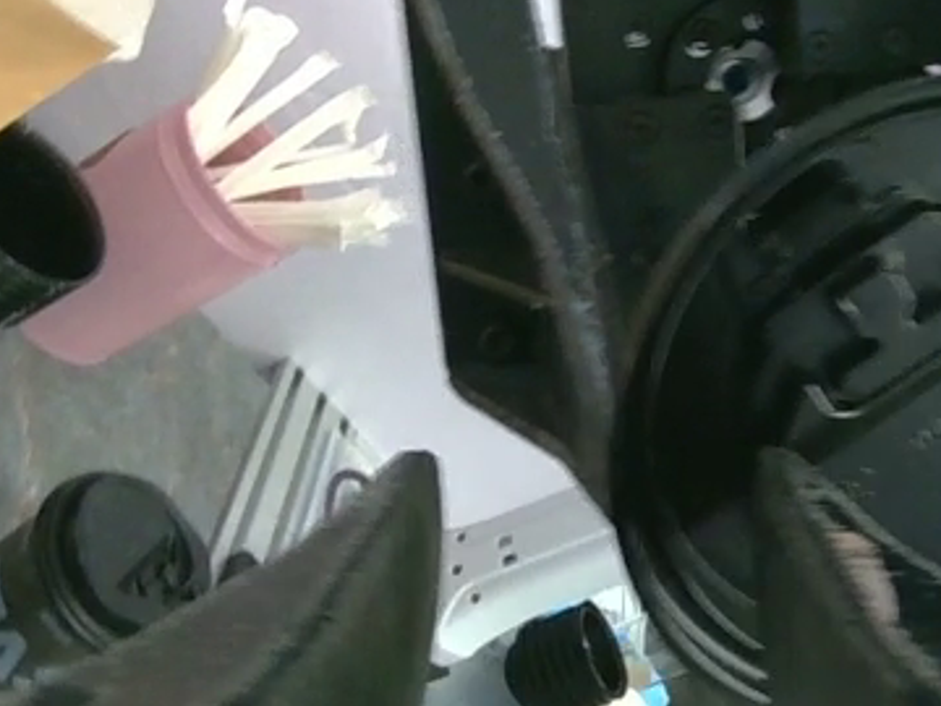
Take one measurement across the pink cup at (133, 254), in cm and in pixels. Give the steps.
Actual span ≈ 9.8 cm
Opposite edges: (83, 170), (171, 319)
Span in pixels = sqrt((171 - 83)^2 + (319 - 170)^2) = 173 px
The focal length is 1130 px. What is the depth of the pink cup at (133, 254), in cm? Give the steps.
Depth = focal length * actual span / span in pixels = 1130 * 9.8 / 173 = 64.0 cm
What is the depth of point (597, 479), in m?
0.155
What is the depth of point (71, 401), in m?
0.666
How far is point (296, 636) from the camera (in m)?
0.084
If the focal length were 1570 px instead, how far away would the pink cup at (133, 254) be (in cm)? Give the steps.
Depth = focal length * actual span / span in pixels = 1570 * 9.8 / 173 = 88.9 cm
